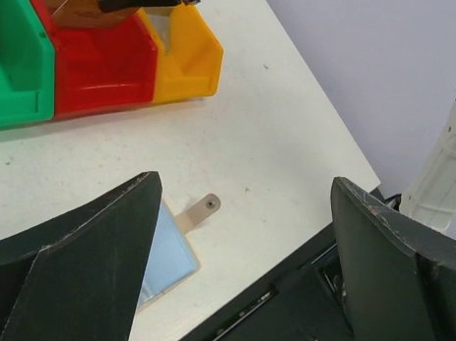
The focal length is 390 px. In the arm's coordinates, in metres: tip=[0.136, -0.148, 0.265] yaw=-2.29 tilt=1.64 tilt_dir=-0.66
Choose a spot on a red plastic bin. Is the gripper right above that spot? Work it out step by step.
Red plastic bin: at (104, 66)
Spot straight below the gripper: (24, 337)
Error right in the image ≈ -0.035 m, after correcting for the viewing angle (in raw pixels, the point is right of the landing spot)
Error up in the image ≈ 0.301 m
Image right, in the arm's axes = (cos(yaw), sin(yaw)) = (cos(-2.29), sin(-2.29)) = (-0.659, -0.752)
Image up, in the arm's axes = (-sin(yaw), cos(yaw)) = (0.752, -0.659)
Move = error right · image right + error up · image up = -0.035 · (-0.659, -0.752) + 0.301 · (0.752, -0.659) = (0.249, -0.172) m
Target = tip + move = (0.136, -0.148) + (0.249, -0.172) = (0.385, -0.320) m
Length of the move = √(0.249² + (-0.172)²) = 0.303 m
Lined up (within 0.02 m)? 0.303 ≥ 0.02, so no
